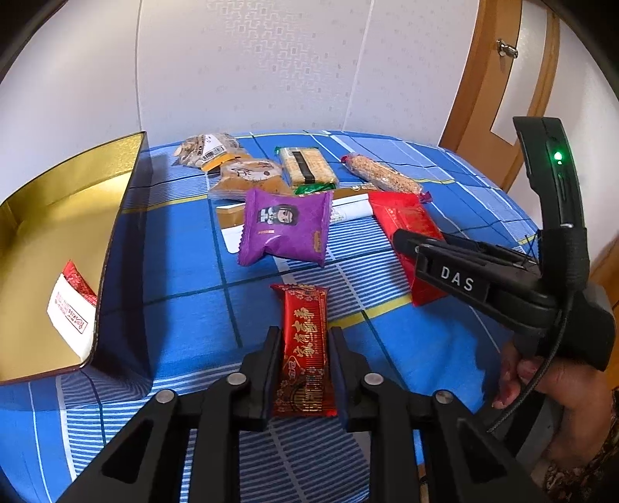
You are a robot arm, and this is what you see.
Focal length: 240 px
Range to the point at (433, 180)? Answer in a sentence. It's roughly 32 cm from the lens.
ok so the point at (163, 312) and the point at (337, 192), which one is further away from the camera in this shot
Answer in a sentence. It's the point at (337, 192).
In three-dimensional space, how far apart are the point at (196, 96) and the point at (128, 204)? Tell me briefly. Estimated: 29 cm.
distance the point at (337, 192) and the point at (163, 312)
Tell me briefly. About 17 cm apart.
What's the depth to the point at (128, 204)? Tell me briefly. Maybe 12 cm.
